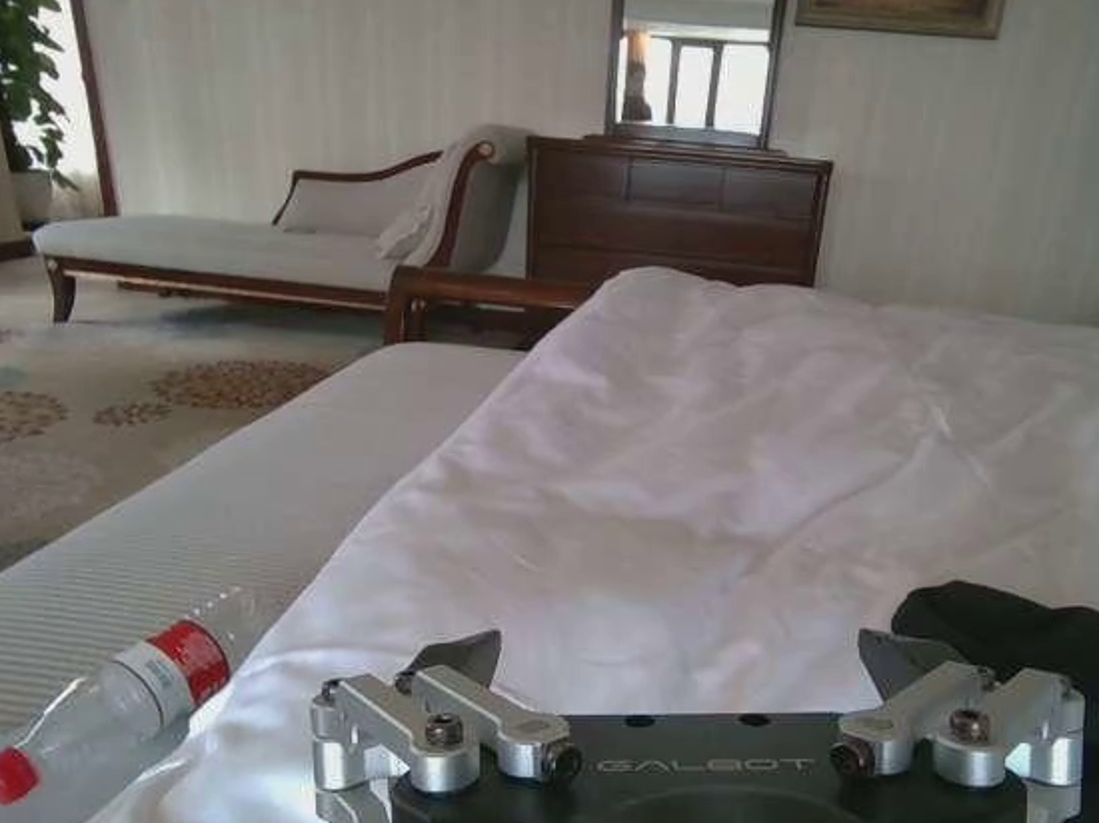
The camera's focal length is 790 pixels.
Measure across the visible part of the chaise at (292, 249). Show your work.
Physical size: about 192.1 cm
Edges: (54, 304), (512, 200)
Size in pixels = sqrt((512 - 54)^2 + (304 - 200)^2) = 470 px
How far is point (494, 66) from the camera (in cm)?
336.5
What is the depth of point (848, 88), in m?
3.26
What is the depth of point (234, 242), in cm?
316.7
